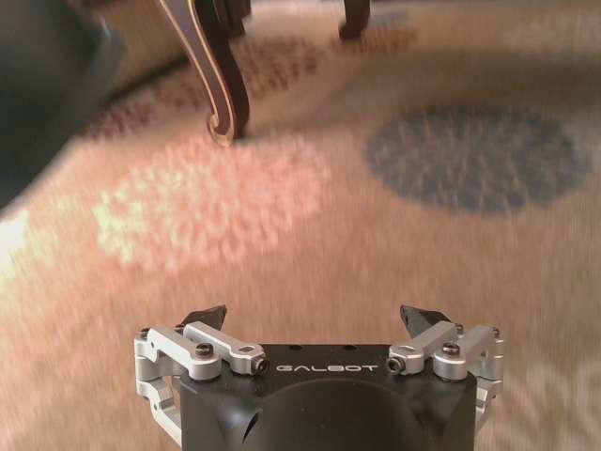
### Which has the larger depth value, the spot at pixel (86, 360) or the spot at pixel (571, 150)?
That would be the spot at pixel (571, 150).

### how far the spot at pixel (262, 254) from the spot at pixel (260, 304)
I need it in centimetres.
Estimated: 9.2 cm.

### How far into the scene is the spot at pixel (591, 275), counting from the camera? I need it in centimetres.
It's roughly 44.1 cm from the lens.

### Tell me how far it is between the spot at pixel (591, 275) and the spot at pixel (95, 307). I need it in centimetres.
Roughly 65.1 cm in a straight line.

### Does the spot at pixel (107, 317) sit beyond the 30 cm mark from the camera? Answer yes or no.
Yes.

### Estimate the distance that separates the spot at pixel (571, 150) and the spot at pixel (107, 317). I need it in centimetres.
Somewhere around 78.5 cm.

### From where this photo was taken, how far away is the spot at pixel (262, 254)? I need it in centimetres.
The spot at pixel (262, 254) sits about 55.0 cm away.

